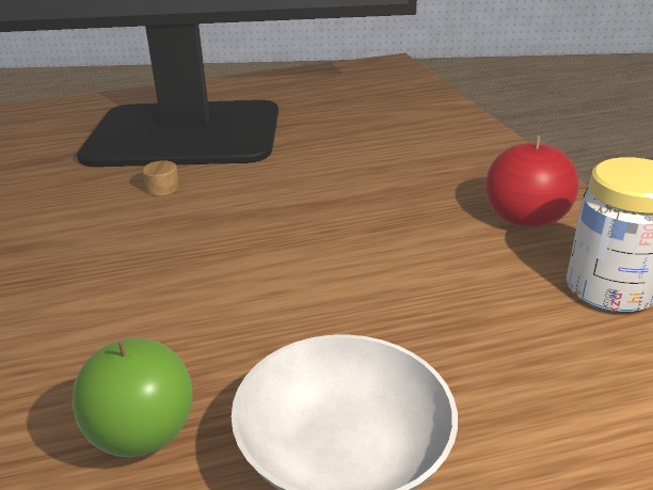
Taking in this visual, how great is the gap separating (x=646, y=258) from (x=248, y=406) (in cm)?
28.3

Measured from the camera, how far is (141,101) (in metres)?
0.895

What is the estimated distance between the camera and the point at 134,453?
368mm

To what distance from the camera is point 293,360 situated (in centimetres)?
42.0

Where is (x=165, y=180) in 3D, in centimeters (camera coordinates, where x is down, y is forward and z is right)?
(-6.3, 65.7, -15.9)

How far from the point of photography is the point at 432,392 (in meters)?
0.396

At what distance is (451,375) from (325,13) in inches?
17.18

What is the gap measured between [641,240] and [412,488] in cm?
24.1

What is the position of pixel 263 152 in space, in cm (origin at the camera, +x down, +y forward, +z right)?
(-10.0, 72.5, -6.9)

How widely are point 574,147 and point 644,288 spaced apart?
1982 millimetres

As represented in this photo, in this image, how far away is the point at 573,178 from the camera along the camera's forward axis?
564mm

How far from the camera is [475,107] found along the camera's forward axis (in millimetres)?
841

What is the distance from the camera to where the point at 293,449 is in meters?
0.389

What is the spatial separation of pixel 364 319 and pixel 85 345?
202 millimetres

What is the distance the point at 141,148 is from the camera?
73.9cm

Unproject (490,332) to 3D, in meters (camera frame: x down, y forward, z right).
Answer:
(0.061, 0.481, 0.114)

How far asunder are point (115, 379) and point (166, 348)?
1.57 inches

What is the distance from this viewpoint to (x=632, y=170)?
0.473 meters
